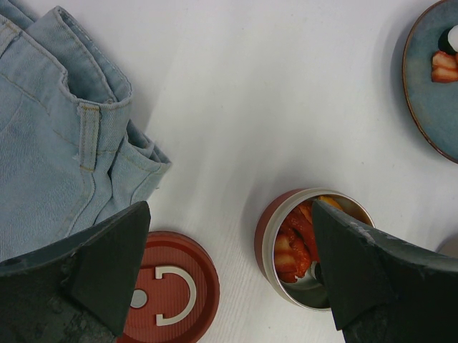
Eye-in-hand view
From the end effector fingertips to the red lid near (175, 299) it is 15.8 cm.
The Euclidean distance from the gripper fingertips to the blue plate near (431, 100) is 33.5 cm.
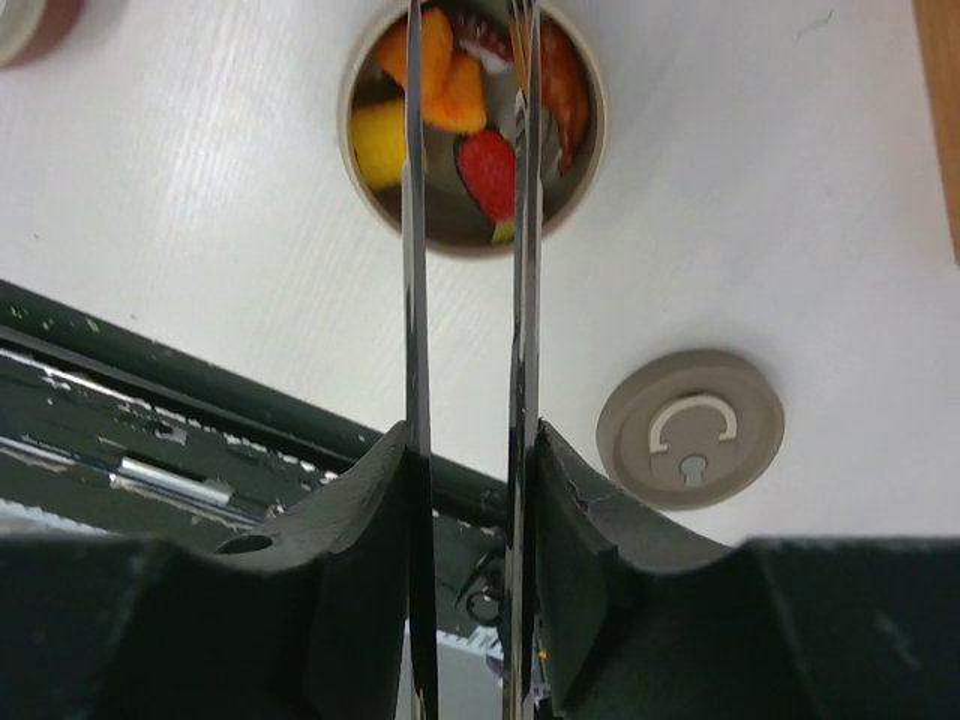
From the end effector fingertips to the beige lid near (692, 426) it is 25.4 cm.
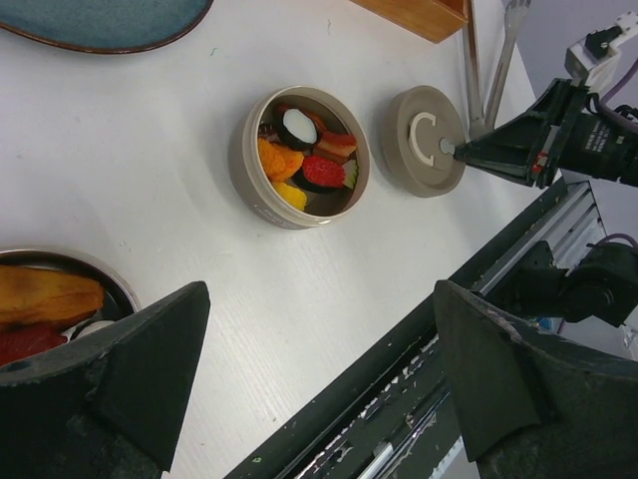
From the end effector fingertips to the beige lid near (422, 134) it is 30.6 cm.
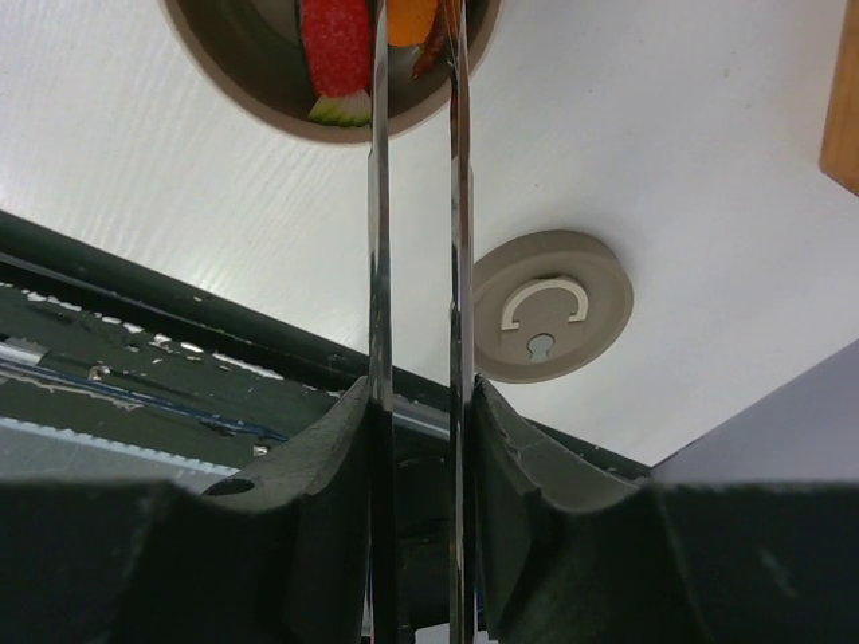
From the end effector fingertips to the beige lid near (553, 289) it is 18.6 cm.
